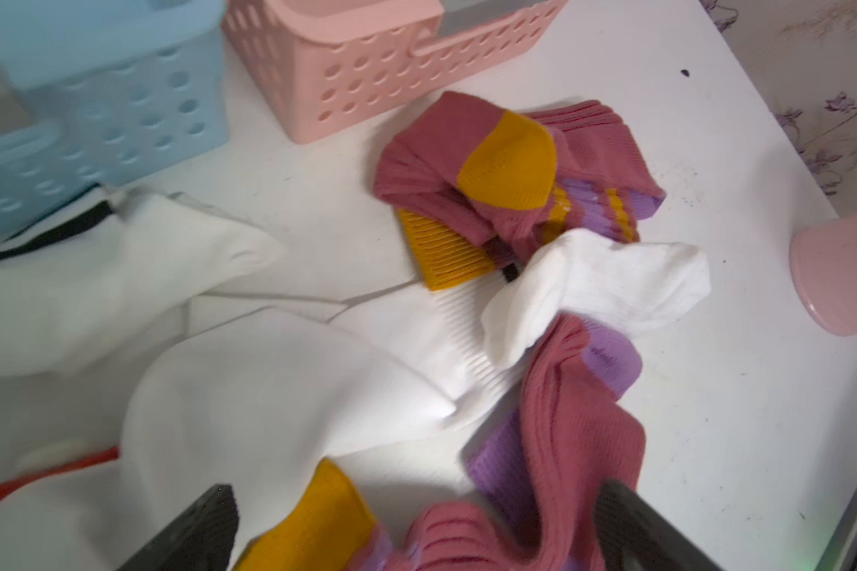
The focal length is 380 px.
Input: If the blue basket at (67, 3) were slid sideways to the farther side edge of the photo, which edge would it reach, right or left?
Output: right
Input: From the wrist camera's view, if the gripper slides left, is it moving toward or away from the white sock at (633, 286)?
Output: away from
